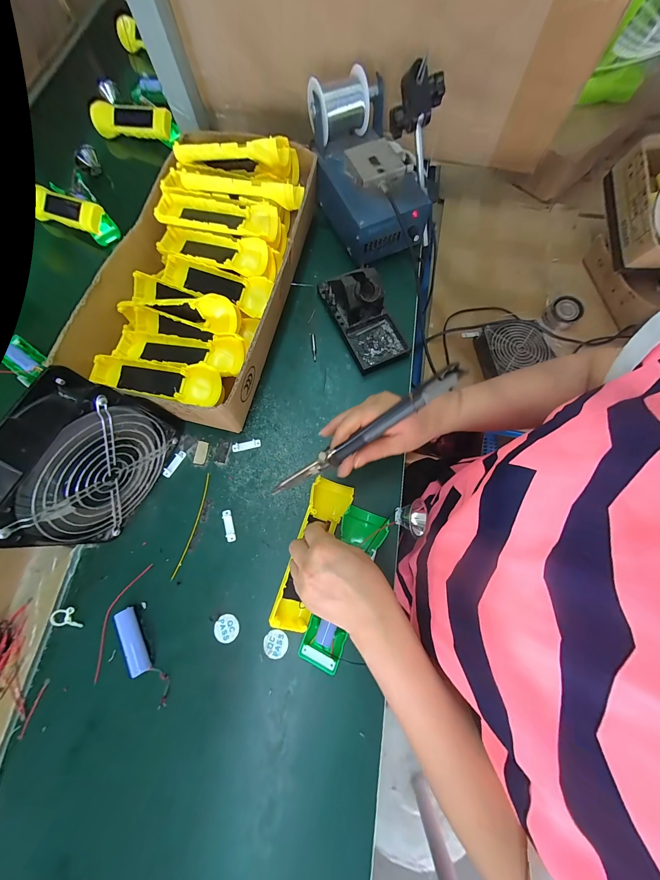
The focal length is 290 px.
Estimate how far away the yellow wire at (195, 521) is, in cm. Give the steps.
Edges: (210, 474), (173, 580)
True span parallel to the image plane ≈ 13.6 cm
Span in pixels = √((210 - 173)² + (580 - 474)²) = 112 px
Distance from the camera = focal length · true span / span in pixels = 290 · 13.6 / 112 = 35.2 cm
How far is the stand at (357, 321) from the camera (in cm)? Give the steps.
Edges: (344, 274), (383, 366)
True span parallel to the image plane ≈ 13.5 cm
Span in pixels = √((383 - 344)² + (366 - 274)²) = 100 px
Distance from the camera = focal length · true span / span in pixels = 290 · 13.5 / 100 = 39.1 cm
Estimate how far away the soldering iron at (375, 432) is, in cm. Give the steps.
Edges: (276, 492), (462, 369)
True span parallel to the image plane ≈ 20.8 cm
Span in pixels = √((462 - 276)² + (492 - 369)²) = 223 px
Distance from the camera = focal length · true span / span in pixels = 290 · 20.8 / 223 = 27.0 cm
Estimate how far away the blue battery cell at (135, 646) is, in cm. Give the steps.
Edges: (123, 609), (142, 674)
True span parallel to the image plane ≈ 7.3 cm
Span in pixels = √((142 - 123)² + (674 - 609)²) = 68 px
Distance from the camera = focal length · true span / span in pixels = 290 · 7.3 / 68 = 31.1 cm
